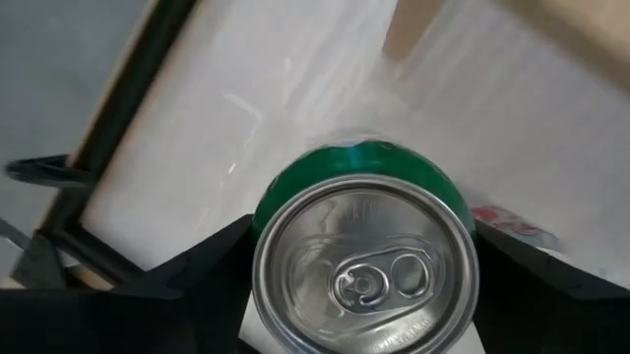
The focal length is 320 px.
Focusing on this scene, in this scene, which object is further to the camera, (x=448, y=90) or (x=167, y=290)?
(x=448, y=90)

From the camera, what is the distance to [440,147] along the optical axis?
267mm

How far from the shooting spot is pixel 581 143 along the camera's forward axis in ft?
0.837

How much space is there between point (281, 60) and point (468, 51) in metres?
0.154

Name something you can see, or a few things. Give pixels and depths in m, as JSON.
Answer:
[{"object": "green can", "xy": [364, 161], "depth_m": 0.078}]

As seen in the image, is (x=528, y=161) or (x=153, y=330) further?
(x=528, y=161)

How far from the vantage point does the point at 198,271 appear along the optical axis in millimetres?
68

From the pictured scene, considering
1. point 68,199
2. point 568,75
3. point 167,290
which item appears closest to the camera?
point 167,290

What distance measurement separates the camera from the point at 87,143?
29.1 centimetres

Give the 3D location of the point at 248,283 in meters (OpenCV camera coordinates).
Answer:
(-0.020, 0.030, 0.093)

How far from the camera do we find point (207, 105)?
28.6cm

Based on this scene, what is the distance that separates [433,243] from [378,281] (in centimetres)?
1.6

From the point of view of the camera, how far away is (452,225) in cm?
7.4

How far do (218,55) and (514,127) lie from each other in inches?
10.15

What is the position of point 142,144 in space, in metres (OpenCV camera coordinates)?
(-0.166, -0.034, 0.300)

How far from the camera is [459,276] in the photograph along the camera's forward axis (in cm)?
7.4

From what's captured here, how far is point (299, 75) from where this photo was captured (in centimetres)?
27.2

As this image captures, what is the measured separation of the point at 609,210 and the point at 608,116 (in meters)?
0.078
